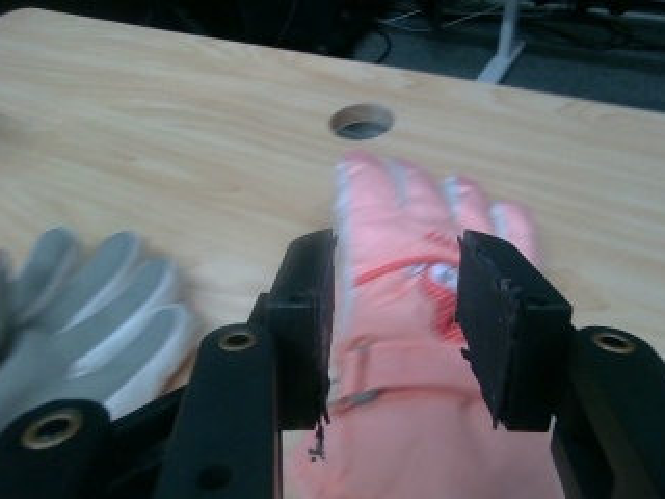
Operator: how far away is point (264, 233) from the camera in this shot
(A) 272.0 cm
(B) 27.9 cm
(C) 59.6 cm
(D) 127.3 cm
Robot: B
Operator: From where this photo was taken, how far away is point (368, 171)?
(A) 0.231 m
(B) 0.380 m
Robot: A
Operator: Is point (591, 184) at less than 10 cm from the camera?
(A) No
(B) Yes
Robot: A
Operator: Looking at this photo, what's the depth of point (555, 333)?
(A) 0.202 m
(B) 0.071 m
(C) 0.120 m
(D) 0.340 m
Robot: B
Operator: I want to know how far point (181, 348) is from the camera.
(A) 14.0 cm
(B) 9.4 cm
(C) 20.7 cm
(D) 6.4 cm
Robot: C
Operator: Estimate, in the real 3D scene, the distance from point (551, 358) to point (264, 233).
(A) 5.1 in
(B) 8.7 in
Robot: B
